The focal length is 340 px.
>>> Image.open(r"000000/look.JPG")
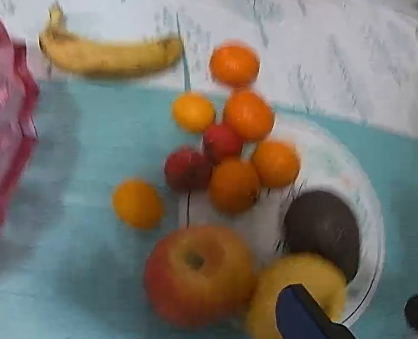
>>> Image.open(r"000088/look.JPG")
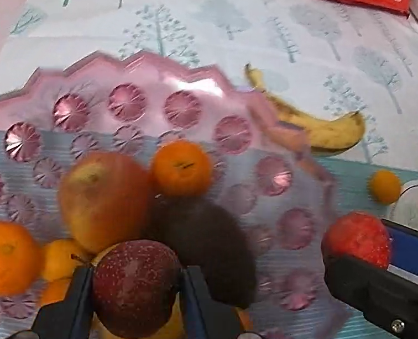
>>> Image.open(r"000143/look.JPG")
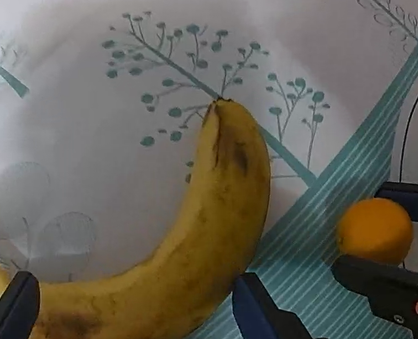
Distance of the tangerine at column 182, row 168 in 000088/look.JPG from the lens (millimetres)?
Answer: The image puts the tangerine at column 182, row 168 in 000088/look.JPG at a depth of 226 mm.
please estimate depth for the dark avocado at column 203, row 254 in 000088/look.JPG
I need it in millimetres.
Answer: The z-distance from the camera to the dark avocado at column 203, row 254 in 000088/look.JPG is 197 mm.
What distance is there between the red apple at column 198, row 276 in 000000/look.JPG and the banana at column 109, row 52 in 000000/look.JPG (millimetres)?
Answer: The 3D distance between the red apple at column 198, row 276 in 000000/look.JPG and the banana at column 109, row 52 in 000000/look.JPG comes to 195 mm.
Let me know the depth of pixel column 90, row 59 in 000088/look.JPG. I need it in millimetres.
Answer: Along the camera's viewing axis, pixel column 90, row 59 in 000088/look.JPG is 233 mm out.
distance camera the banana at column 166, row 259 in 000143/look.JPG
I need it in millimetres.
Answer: Measured from the camera, the banana at column 166, row 259 in 000143/look.JPG is 116 mm away.
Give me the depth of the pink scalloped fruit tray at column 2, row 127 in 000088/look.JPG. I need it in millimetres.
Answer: Seen from the camera, the pink scalloped fruit tray at column 2, row 127 in 000088/look.JPG lies at a depth of 204 mm.
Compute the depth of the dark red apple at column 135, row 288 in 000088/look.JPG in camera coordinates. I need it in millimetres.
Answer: The dark red apple at column 135, row 288 in 000088/look.JPG sits 97 mm from the camera.
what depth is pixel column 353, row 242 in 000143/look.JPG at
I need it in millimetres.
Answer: From where the picture was taken, pixel column 353, row 242 in 000143/look.JPG is about 129 mm away.
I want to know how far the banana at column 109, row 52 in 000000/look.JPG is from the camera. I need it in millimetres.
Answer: Seen from the camera, the banana at column 109, row 52 in 000000/look.JPG lies at a depth of 268 mm.
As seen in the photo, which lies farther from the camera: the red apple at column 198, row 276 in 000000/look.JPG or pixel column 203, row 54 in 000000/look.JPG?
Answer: Seen from the camera, of the red apple at column 198, row 276 in 000000/look.JPG and pixel column 203, row 54 in 000000/look.JPG the further one is pixel column 203, row 54 in 000000/look.JPG.
